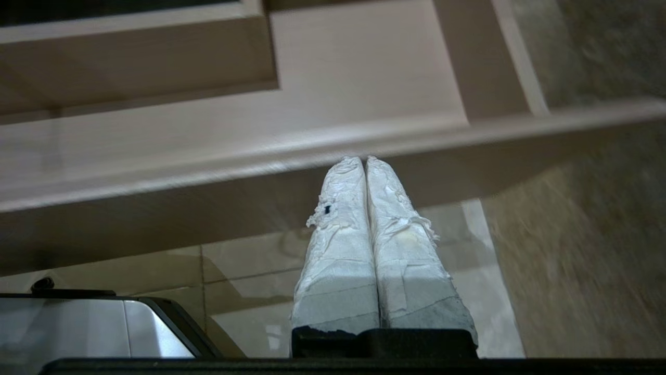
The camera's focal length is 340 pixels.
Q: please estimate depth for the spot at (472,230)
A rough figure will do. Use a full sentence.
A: The spot at (472,230) appears at a camera distance of 0.74m.
